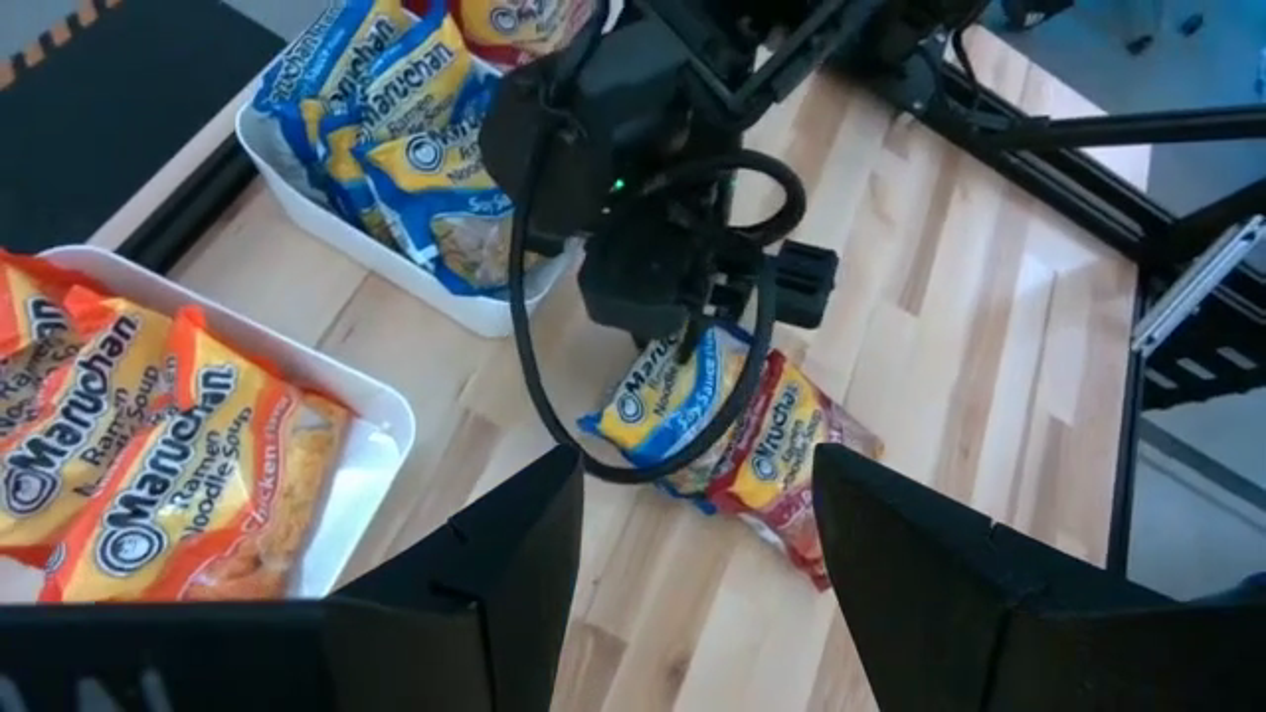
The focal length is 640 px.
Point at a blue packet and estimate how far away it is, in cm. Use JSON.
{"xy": [669, 394], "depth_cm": 41.3}
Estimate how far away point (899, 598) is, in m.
0.078
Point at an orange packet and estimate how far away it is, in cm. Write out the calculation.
Position in the image: (186, 533)
Endpoints: (121, 455), (299, 547)
Apparent span = sqrt((299 - 121)**2 + (547 - 455)**2) = 200 px
True span ~ 9.6 cm
Distance from the camera = focal length * true span / apparent span = 640 * 9.6 / 200 = 30.7 cm
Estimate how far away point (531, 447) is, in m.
0.427
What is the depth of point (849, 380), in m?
0.523
